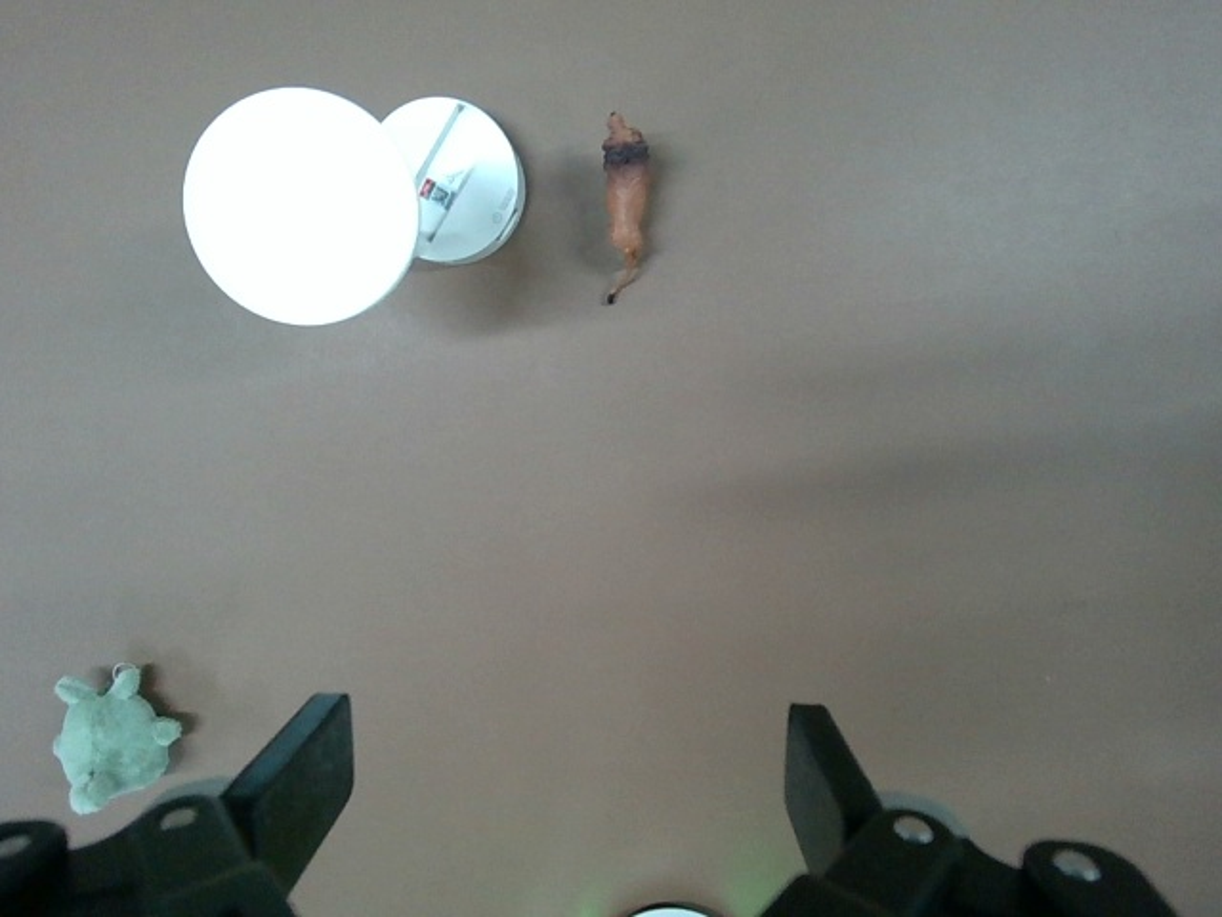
<question>What's the white desk lamp @ (312, 201)'s width in millimetres? A rough figure will do. Spell it out.</question>
<answer>One hundred six millimetres</answer>
<question>How much distance separates the camera from the white desk lamp @ (312, 201) in millimetres? A rough figure will do. Spell it out.</question>
<answer>Three hundred seventy-eight millimetres</answer>
<question>I'd like the distance from the camera to the green plush turtle. Measure in millimetres. A rough figure will do. Spell it out.</question>
<answer>Six hundred thirty-nine millimetres</answer>
